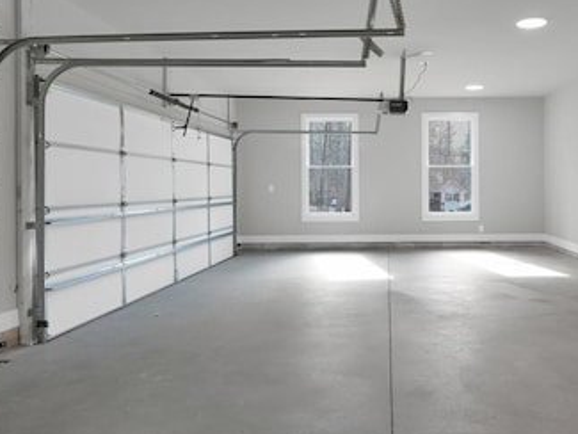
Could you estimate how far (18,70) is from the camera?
4219 millimetres

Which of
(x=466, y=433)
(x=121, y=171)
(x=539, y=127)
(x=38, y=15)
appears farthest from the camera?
(x=539, y=127)

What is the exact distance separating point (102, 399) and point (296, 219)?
7.01 metres

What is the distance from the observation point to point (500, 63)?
654 cm

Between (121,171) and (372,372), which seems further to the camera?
(121,171)

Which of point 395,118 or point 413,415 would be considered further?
point 395,118

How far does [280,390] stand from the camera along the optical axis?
3.04 meters

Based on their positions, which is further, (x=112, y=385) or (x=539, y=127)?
(x=539, y=127)

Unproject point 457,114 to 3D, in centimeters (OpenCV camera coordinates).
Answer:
(325, -197, 945)

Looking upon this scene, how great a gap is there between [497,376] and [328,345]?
1270mm

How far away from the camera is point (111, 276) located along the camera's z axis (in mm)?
5345

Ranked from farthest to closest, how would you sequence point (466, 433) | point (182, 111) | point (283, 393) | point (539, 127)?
point (539, 127)
point (182, 111)
point (283, 393)
point (466, 433)

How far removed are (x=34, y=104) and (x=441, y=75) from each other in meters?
5.36

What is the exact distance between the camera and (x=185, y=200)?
278 inches

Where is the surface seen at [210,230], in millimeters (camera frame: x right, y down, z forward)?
(-1091, 188, 8063)

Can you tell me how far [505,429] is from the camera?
7.58ft

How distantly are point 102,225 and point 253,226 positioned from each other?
501cm

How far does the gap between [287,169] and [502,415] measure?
7.77m

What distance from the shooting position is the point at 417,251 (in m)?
9.16

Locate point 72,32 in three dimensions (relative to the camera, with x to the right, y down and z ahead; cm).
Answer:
(-181, -159, 482)

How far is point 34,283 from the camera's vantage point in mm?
4354

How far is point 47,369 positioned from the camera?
3738 mm

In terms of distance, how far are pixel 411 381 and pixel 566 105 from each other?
6.84 meters
